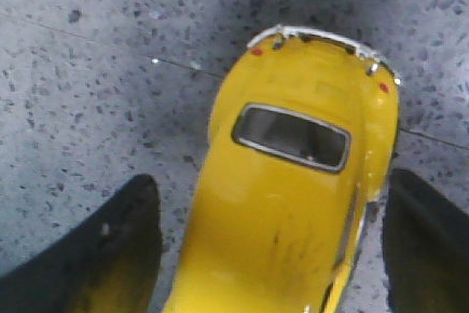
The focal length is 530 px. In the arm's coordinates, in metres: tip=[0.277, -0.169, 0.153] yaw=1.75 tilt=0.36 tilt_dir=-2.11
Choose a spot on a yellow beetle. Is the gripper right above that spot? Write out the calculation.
Yellow beetle: at (303, 125)
Going straight down, the gripper lands at: (265, 236)
Gap right in the picture ≈ 0.006 m
Gap up in the picture ≈ 0.024 m
Picture right, in the arm's axes = (cos(yaw), sin(yaw)) = (cos(1.75), sin(1.75)) = (-0.178, 0.984)
Picture up, in the arm's axes = (-sin(yaw), cos(yaw)) = (-0.984, -0.178)
Move = gap right · picture right + gap up · picture up = 0.006 · (-0.178, 0.984) + 0.024 · (-0.984, -0.178) = (-0.025, 0.002) m
Goal = tip + move = (0.277, -0.169) + (-0.025, 0.002) = (0.252, -0.167) m
Distance to move = √((-0.025)² + 0.002²) = 0.025 m
Lined up (within 0.02 m)? 0.025 ≥ 0.02, so no
